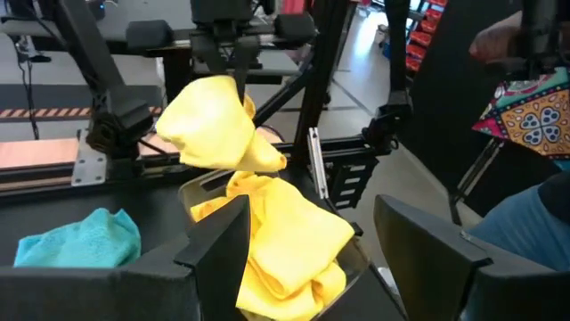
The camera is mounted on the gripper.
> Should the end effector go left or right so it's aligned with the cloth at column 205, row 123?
Left, I think.
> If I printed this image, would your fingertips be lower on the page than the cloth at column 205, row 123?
Yes.
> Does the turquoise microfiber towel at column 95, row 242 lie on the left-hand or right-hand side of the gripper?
I'd say left.
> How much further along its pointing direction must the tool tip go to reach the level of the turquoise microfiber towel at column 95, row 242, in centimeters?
Around 21.9 cm forward.
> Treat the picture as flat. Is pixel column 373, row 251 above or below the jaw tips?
Pixel column 373, row 251 appears below the jaw tips in the picture.
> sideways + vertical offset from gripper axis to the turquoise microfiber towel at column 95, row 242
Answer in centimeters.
It's 26.2 cm left and 16.9 cm down in the gripper's frame.
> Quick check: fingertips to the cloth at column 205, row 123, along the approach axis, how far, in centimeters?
Close to 16.9 cm.
